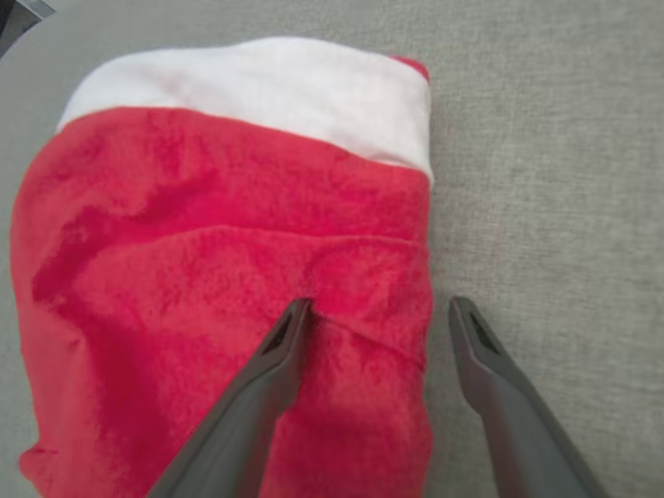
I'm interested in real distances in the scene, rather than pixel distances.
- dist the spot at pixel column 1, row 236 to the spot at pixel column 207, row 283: 24.8 cm
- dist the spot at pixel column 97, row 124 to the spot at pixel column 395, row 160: 11.1 cm
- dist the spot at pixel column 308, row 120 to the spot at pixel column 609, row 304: 10.8 cm
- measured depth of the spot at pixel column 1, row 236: 26.9 cm
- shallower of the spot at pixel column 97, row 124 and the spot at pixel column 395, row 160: The spot at pixel column 395, row 160
